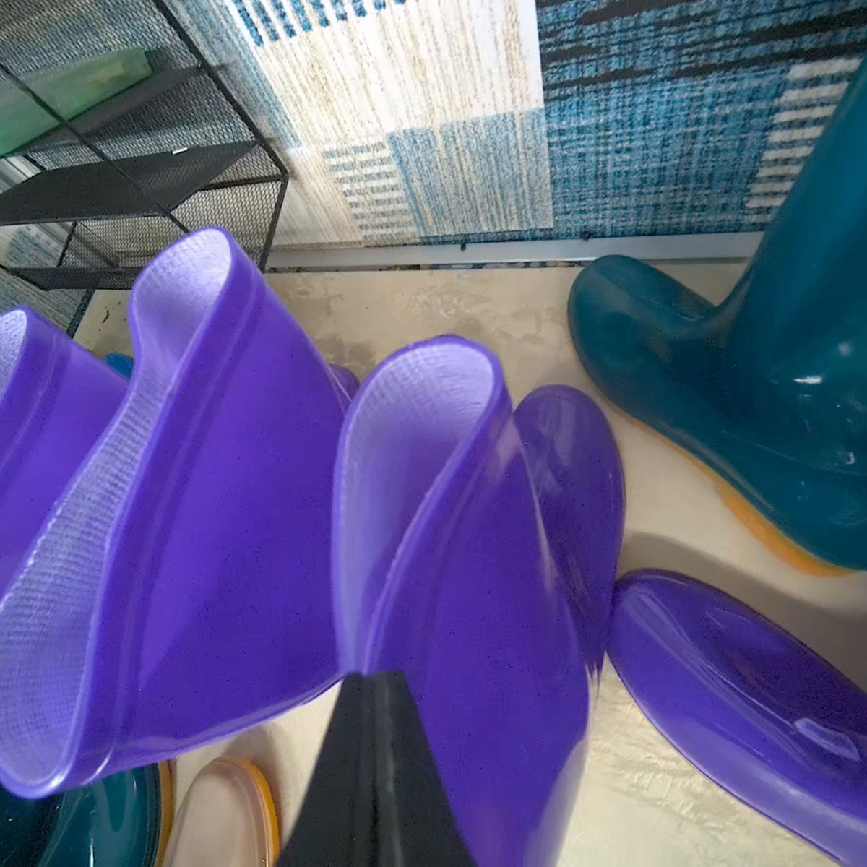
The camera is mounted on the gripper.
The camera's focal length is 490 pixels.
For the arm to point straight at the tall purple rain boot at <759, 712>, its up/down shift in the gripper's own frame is 12.1 centimeters down.
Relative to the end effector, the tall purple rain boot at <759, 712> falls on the right.
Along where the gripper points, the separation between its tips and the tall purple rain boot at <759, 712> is 8.5 centimeters.
